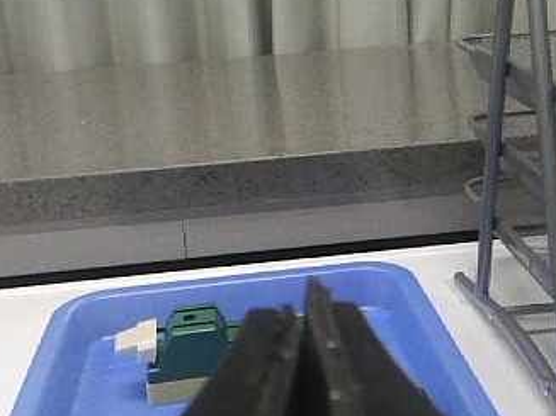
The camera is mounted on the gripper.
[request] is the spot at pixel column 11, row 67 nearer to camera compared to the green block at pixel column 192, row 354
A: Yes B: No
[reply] B
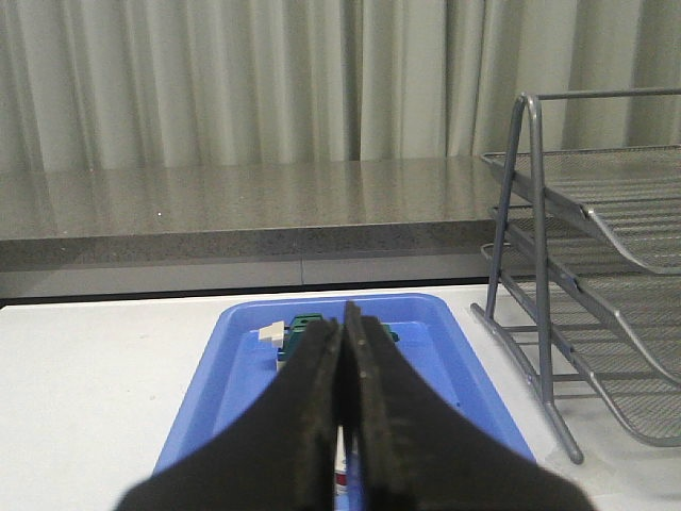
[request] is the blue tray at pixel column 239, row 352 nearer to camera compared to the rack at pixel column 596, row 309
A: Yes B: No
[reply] B
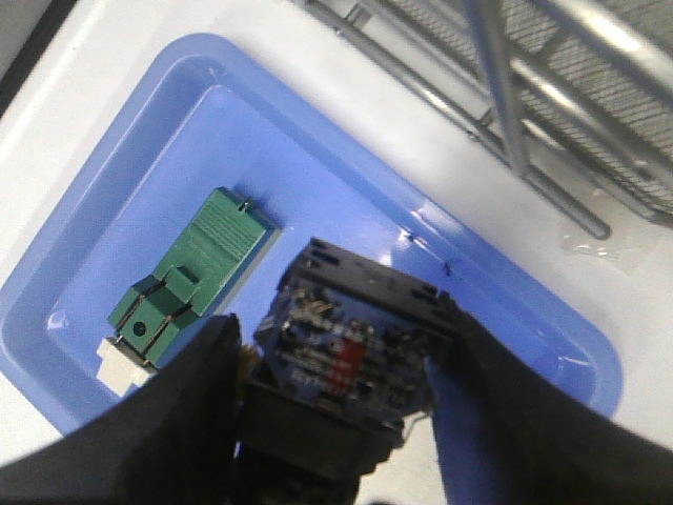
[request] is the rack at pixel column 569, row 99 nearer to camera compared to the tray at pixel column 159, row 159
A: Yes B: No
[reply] A
